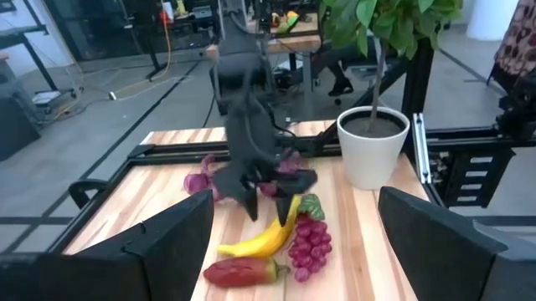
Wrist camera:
Q: What is the Euclidean distance from the gripper fingertips to the white pot at (373,146)?
A. 0.42m
B. 0.74m
A: A. 0.42m
